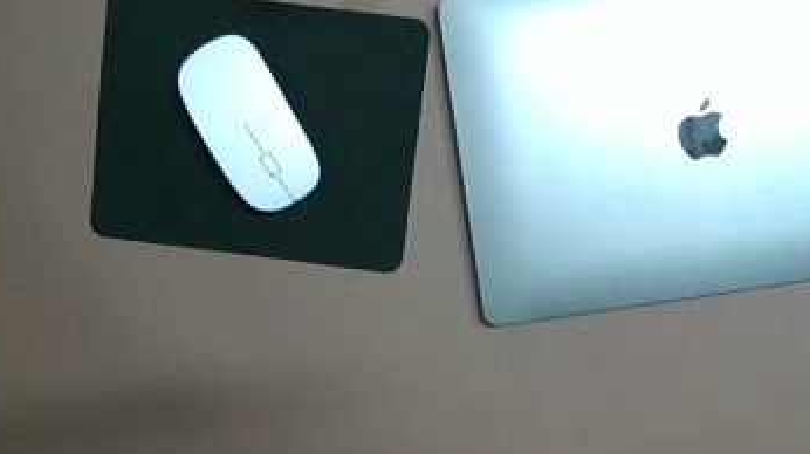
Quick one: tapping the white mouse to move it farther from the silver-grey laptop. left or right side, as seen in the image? right
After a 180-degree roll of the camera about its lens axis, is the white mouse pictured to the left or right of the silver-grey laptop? right
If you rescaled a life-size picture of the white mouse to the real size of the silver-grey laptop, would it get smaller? no
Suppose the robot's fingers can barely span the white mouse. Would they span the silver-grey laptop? no
